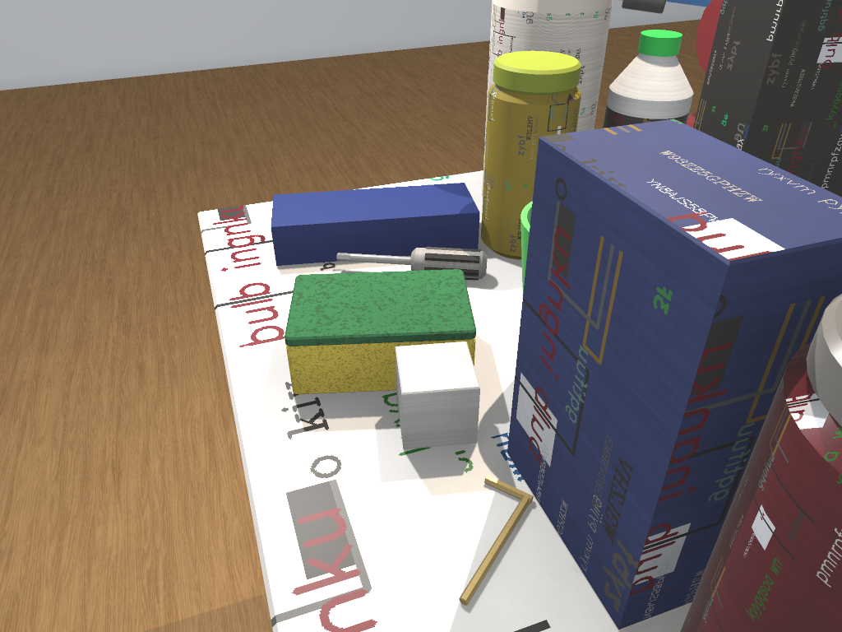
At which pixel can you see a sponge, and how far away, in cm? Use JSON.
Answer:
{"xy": [369, 325], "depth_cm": 34.3}

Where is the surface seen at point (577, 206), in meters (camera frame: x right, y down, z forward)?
(0.052, -0.036, 0.215)

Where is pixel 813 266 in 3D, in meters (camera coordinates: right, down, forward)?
(0.101, -0.013, 0.167)

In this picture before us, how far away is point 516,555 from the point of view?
0.897 feet

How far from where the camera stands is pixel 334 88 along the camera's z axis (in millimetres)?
3189

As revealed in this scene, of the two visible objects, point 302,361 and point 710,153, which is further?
point 302,361

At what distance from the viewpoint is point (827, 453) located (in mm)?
141

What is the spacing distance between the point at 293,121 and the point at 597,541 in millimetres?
2755

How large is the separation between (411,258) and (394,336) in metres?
0.12

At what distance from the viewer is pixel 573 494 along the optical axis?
260 mm

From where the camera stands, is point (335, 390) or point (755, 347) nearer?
point (755, 347)

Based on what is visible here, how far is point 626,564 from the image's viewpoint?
0.757 ft

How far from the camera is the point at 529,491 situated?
301 millimetres

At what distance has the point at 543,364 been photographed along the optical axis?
0.26m

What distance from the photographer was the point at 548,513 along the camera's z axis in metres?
0.29

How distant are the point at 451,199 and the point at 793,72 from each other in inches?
9.24

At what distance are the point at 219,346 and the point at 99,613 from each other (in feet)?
2.10

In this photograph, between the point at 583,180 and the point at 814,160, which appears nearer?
the point at 583,180

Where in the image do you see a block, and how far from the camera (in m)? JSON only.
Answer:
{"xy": [372, 222], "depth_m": 0.466}
